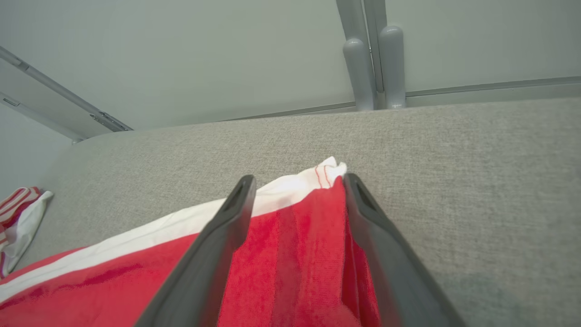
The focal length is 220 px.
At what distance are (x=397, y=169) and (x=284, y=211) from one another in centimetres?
7.3

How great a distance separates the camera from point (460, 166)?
0.117 m

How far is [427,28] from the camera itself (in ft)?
1.054

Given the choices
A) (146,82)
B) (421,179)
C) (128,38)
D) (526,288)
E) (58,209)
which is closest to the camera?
(526,288)

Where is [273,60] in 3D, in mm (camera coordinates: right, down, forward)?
(-33, -200, 437)

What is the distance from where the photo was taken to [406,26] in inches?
12.97

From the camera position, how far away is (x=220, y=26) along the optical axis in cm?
39.7

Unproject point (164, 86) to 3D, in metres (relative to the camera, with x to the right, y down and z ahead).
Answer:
(-0.325, -0.197, 0.574)

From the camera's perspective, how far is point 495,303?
3.01 inches

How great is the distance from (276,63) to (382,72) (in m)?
0.200

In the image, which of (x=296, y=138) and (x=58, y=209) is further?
(x=58, y=209)

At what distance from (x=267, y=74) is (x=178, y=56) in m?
0.201

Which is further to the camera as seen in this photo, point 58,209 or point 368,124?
point 58,209

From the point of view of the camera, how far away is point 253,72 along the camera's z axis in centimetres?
47.4

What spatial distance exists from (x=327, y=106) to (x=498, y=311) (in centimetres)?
46.2

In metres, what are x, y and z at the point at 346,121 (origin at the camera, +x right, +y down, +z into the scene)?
(0.043, -0.031, 0.171)

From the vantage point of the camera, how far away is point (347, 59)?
0.388m

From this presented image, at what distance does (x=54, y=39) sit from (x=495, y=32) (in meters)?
0.887

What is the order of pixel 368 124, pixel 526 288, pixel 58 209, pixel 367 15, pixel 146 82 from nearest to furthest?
pixel 526 288 < pixel 368 124 < pixel 58 209 < pixel 367 15 < pixel 146 82

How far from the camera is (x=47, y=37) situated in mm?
500

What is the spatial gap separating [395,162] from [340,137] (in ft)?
0.143

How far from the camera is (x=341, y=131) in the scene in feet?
0.546

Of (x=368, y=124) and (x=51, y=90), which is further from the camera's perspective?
(x=51, y=90)
